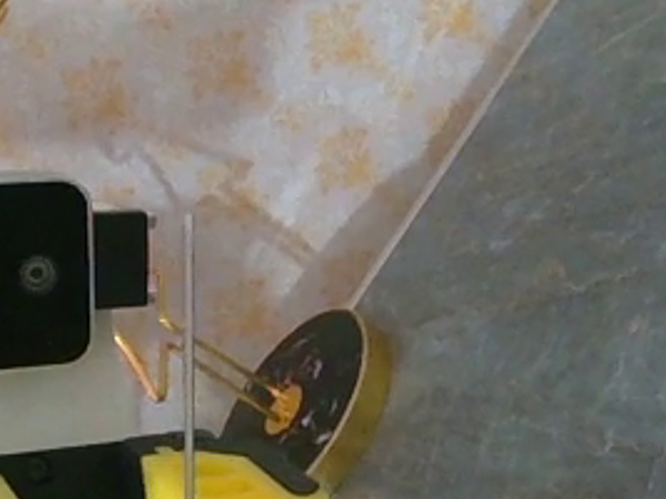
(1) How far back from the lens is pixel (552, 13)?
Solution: Along the camera's viewing axis, pixel (552, 13) is 27.7 in out.
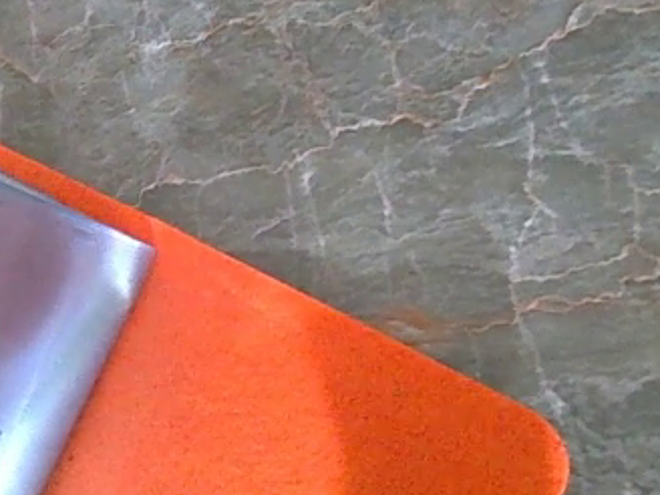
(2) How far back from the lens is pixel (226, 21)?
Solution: Along the camera's viewing axis, pixel (226, 21) is 5.4 in out.
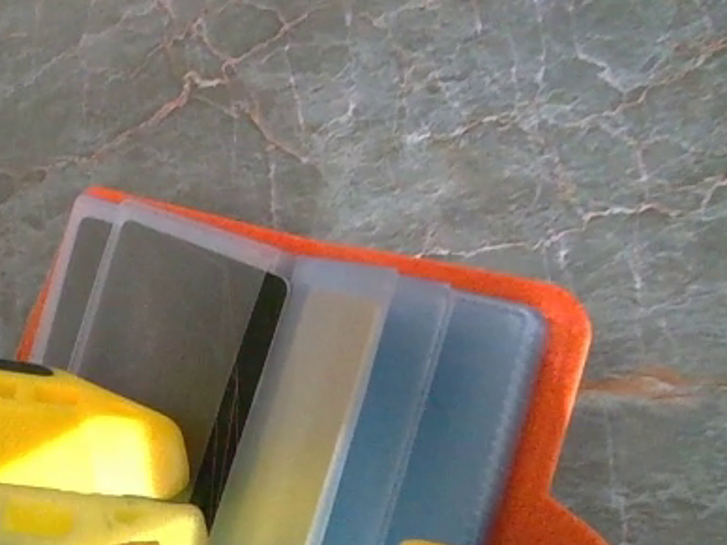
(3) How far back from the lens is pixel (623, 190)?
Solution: Along the camera's viewing axis, pixel (623, 190) is 5.6 in out.
